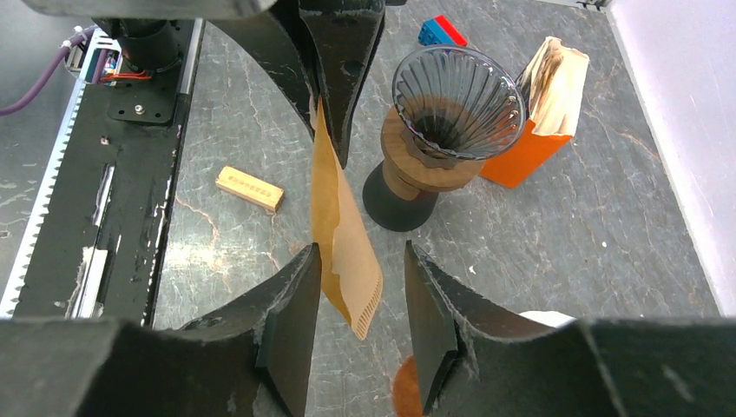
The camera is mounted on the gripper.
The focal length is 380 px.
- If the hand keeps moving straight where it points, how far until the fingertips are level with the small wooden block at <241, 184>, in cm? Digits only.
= 21.2
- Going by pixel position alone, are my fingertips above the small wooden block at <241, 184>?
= no
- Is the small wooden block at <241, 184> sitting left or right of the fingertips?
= left
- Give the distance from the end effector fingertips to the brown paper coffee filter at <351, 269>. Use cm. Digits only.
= 1.2
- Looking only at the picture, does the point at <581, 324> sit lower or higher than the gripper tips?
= lower
